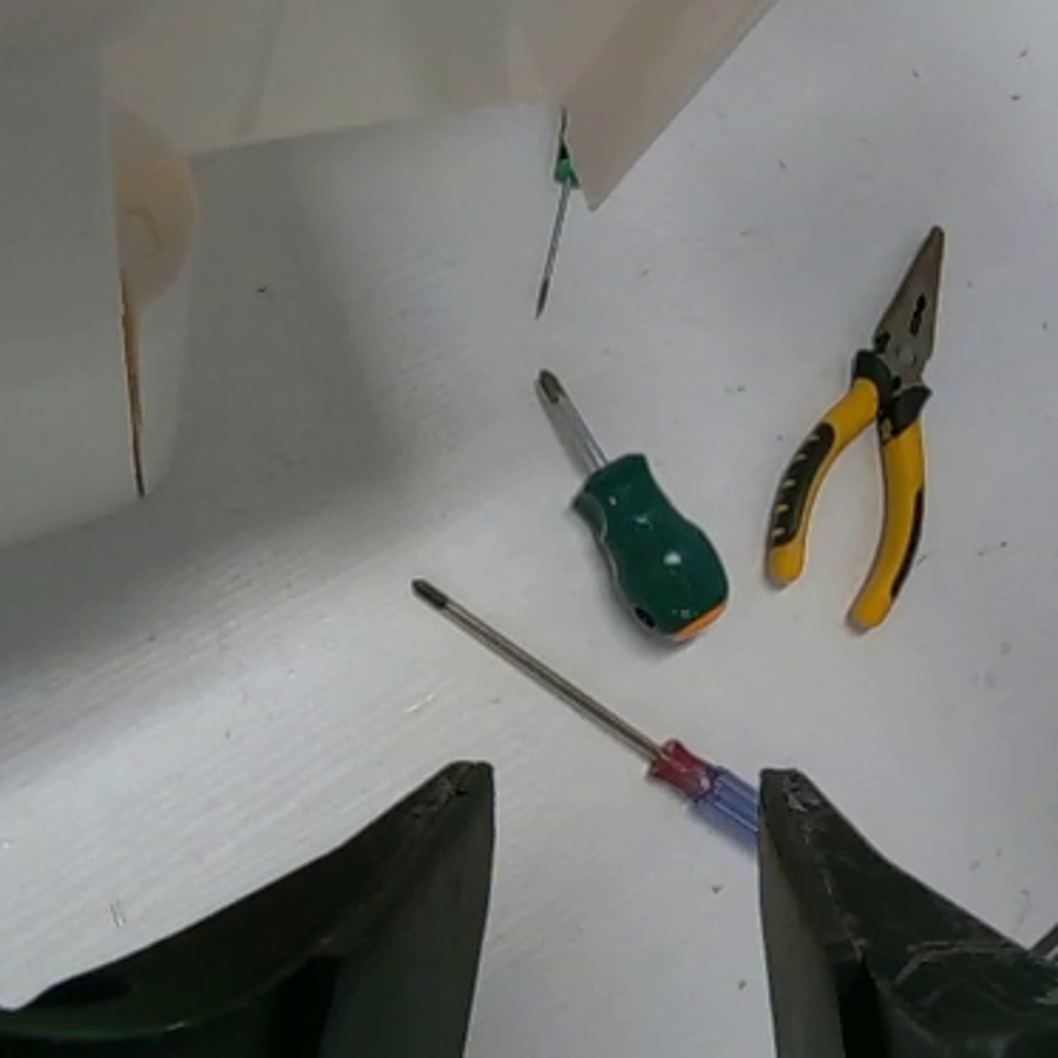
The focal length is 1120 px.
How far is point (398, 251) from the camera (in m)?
0.35
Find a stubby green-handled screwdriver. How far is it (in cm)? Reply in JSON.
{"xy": [662, 557], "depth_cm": 35.6}
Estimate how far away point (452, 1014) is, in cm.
13.7
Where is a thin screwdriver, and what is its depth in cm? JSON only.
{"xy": [724, 798], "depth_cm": 38.0}
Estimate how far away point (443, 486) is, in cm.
35.6
